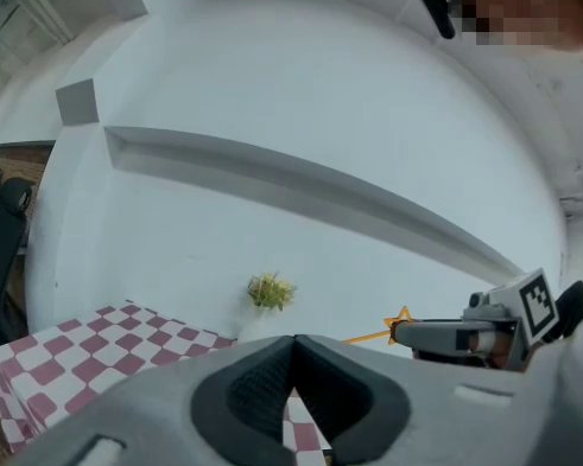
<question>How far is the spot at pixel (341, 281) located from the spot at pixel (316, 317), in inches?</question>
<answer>The distance is about 7.3 inches.</answer>
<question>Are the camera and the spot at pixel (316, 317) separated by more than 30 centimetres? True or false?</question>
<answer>True</answer>
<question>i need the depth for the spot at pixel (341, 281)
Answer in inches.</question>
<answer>It's 28.6 inches away.</answer>
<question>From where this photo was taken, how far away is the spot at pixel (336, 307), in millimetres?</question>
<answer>It's about 713 millimetres away.</answer>
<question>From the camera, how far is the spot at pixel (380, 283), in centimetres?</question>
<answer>About 74.3 centimetres from the camera.</answer>
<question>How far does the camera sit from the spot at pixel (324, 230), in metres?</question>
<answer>0.741 metres or so.</answer>
